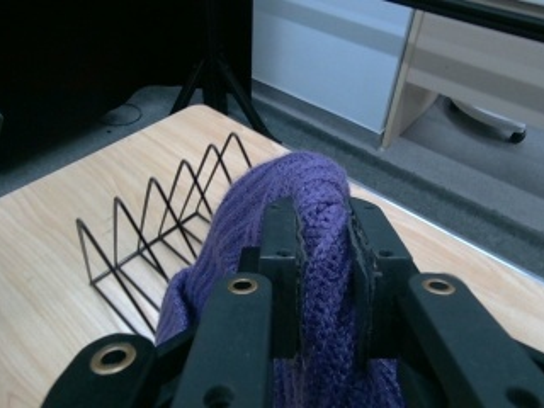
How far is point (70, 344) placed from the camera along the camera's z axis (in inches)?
15.11

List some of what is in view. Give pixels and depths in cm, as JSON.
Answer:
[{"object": "rack", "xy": [158, 223], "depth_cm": 50.2}, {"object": "purple knit", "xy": [320, 230], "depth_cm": 9.8}]

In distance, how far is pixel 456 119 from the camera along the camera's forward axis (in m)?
1.763

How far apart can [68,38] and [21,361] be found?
4.626 feet

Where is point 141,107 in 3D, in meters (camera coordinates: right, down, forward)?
(-0.639, -0.474, 1.844)

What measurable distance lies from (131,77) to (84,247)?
146.3 centimetres

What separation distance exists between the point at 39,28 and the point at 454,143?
67.26 inches

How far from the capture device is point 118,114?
1.792m

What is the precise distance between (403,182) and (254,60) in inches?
37.01

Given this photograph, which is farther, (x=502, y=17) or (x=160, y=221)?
(x=502, y=17)

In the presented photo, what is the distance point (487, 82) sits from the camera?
1.200 meters

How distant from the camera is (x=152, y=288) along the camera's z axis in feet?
1.416

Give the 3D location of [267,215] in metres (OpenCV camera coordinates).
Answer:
(-0.001, 0.003, 0.099)

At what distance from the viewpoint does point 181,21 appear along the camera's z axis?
170.8cm

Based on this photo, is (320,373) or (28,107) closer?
(320,373)

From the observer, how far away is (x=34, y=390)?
352 mm

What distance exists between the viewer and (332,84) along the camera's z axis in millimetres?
1589

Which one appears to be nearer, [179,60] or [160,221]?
[160,221]
